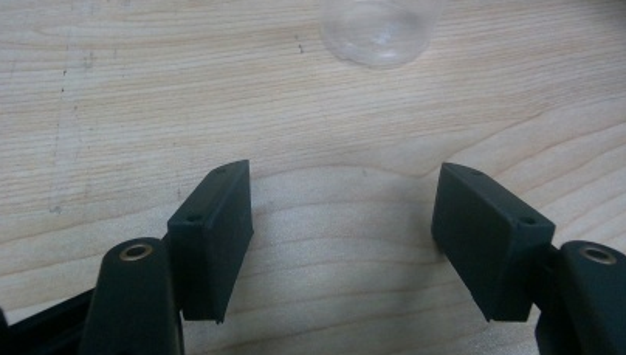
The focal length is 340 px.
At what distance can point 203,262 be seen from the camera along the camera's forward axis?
6.6cm

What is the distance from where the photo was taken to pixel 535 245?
6.4 centimetres

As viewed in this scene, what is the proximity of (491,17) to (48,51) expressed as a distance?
0.201m

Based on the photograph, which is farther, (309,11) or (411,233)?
(309,11)

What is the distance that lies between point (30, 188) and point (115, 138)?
31 mm

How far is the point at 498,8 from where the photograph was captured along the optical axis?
16.2 centimetres

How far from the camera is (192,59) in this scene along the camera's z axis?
143mm

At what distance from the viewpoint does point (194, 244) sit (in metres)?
0.065

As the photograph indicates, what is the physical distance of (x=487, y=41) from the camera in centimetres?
15.1

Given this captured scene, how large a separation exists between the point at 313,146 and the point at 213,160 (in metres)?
0.036

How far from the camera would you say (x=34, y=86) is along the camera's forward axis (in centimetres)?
13.5

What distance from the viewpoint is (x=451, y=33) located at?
153 millimetres

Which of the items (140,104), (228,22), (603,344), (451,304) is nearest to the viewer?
(603,344)

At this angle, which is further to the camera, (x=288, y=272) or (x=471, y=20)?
(x=471, y=20)

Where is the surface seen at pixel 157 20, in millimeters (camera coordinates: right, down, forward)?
(-72, -72, 155)

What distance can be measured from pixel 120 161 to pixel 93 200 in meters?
0.016

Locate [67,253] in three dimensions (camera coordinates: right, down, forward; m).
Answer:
(-0.076, 0.023, 0.103)

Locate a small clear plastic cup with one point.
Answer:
(381,27)
